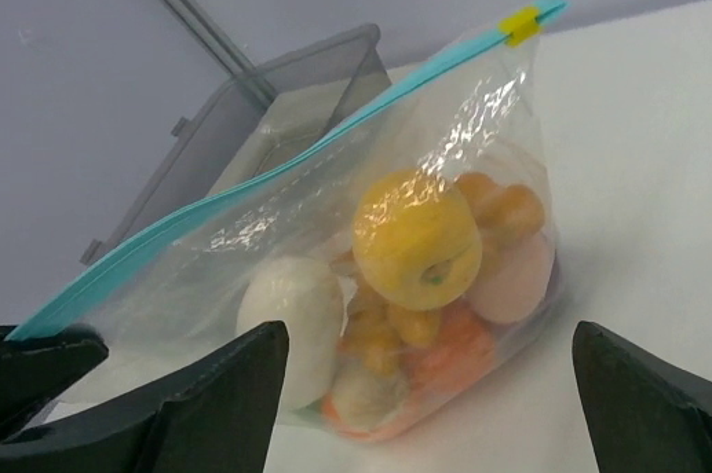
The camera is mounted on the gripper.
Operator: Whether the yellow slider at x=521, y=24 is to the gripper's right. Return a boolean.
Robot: true
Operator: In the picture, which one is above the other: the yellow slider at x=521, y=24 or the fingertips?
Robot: the yellow slider at x=521, y=24
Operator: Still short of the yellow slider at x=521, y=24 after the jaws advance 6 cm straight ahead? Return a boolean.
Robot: true
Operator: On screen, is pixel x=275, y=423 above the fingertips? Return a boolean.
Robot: false
